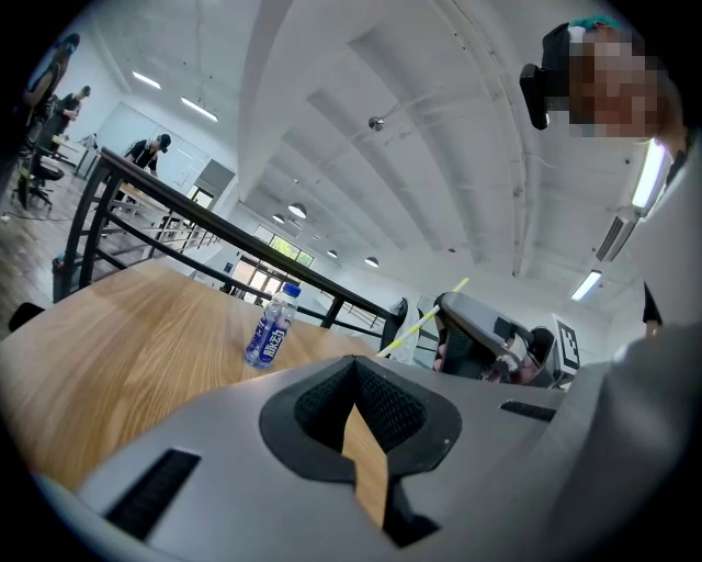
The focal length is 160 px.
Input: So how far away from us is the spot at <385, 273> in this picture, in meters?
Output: Approx. 7.166 meters.
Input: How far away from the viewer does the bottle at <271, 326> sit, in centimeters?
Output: Approx. 33.0 centimeters.
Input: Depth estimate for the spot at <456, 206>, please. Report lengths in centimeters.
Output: Approx. 317.5 centimeters.
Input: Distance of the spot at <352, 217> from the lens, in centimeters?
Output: Approx. 596.7 centimeters.
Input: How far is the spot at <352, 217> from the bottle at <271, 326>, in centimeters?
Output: Approx. 612.8 centimeters.
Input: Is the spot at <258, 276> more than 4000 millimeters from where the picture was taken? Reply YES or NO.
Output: YES.
